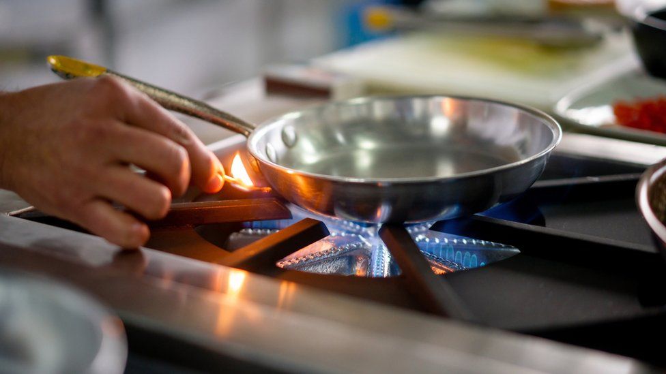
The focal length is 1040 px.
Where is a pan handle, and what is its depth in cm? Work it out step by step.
Position in the image: (153, 92)
Endpoints: (46, 58), (253, 129)
Apparent size = √((253 − 46)² + (129 − 58)²) = 219 px
Physical size ≈ 14.5 cm
Distance from the camera = focal length × physical size ÷ apparent size = 1040 × 14.5 ÷ 219 = 68.9 cm
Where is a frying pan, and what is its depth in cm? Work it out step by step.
Position in the image: (383, 150)
Endpoints: (52, 68), (543, 166)
Apparent size = √((543 − 52)² + (166 − 68)²) = 501 px
Physical size ≈ 33.8 cm
Distance from the camera = focal length × physical size ÷ apparent size = 1040 × 33.8 ÷ 501 = 70.2 cm
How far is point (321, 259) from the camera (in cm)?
62.8
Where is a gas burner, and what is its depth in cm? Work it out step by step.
Position in the image: (370, 248)
Endpoints: (228, 240), (515, 254)
Apparent size = √((515 − 228)² + (254 − 240)²) = 287 px
Physical size ≈ 17.5 cm
Distance from the camera = focal length × physical size ÷ apparent size = 1040 × 17.5 ÷ 287 = 63.4 cm
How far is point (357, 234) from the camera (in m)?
0.647
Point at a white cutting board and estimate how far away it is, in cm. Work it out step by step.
Position in the image: (483, 65)
Endpoints: (314, 63), (636, 65)
Apparent size = √((636 − 314)² + (65 − 63)²) = 322 px
Physical size ≈ 36.4 cm
Distance from the camera = focal length × physical size ÷ apparent size = 1040 × 36.4 ÷ 322 = 117.6 cm
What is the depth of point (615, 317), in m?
0.546
